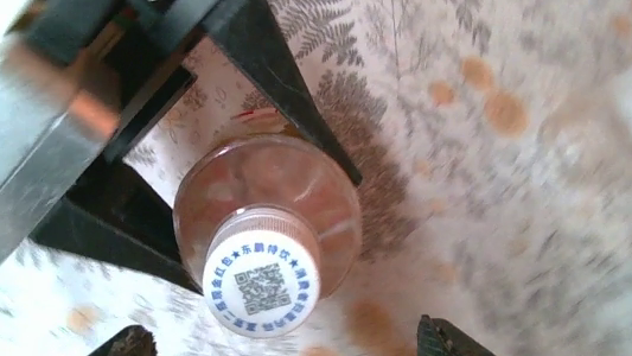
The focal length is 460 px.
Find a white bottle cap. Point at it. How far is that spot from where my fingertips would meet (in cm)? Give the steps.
Where the fingertips would meet: at (286, 344), depth ≈ 9.6 cm
White bottle cap: at (260, 280), depth ≈ 11.6 cm
Ahead = object depth - fingertip depth = 11.6 - 9.6 = 2.0 cm
Right of the fingertips ≈ -0.6 cm
Down from the fingertips ≈ -0.9 cm
Distance = √(ahead² + right² + down²) = √(2.0² + (-0.6)² + (-0.9)²) = 2.3 cm
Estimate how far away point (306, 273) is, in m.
0.12
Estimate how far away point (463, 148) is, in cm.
34.7
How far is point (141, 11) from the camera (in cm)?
13.0
